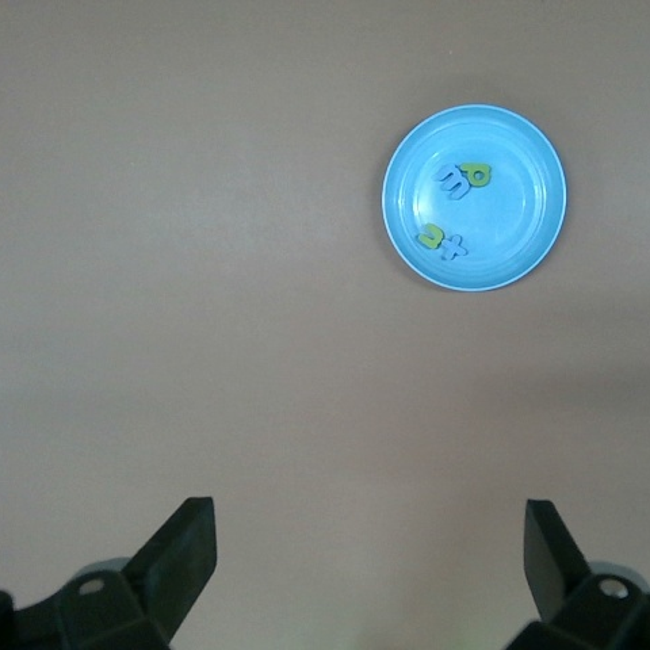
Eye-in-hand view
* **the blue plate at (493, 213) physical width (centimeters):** 19.9
